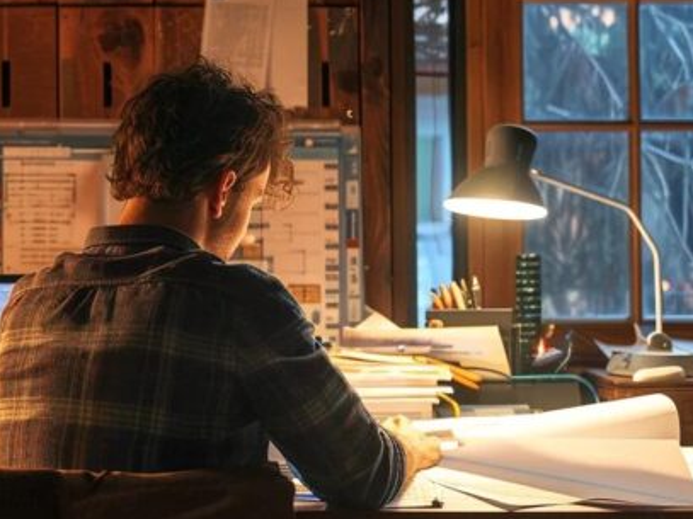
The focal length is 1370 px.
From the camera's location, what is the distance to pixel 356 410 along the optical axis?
5.45 feet

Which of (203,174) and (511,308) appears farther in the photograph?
(511,308)

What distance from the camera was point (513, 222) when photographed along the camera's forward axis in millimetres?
3217

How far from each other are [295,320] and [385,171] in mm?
1478

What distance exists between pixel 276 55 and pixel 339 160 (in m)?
0.27

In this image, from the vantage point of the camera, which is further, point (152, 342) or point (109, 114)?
point (109, 114)

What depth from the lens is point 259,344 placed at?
1.57 meters

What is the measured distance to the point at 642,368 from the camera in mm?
2760

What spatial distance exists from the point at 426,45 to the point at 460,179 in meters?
0.34

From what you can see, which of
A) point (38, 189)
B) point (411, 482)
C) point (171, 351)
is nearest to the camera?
point (171, 351)

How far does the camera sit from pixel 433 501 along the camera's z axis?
1.88 meters

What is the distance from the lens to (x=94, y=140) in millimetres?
2954

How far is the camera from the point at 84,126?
9.69 feet

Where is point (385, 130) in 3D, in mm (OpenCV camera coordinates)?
(85, -286, 3050)

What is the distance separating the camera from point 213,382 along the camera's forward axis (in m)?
1.56

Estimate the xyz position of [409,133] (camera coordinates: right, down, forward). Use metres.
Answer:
(0.14, -0.28, 3.08)

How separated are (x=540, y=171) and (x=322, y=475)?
165cm

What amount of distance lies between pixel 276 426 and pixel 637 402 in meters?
0.73

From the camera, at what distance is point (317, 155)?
9.91 feet

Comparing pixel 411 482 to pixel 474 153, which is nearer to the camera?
pixel 411 482

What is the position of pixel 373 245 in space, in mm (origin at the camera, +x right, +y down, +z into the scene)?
(59, -30, 3055)

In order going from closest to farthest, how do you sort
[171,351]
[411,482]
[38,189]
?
[171,351] → [411,482] → [38,189]

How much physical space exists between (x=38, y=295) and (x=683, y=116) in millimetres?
2012
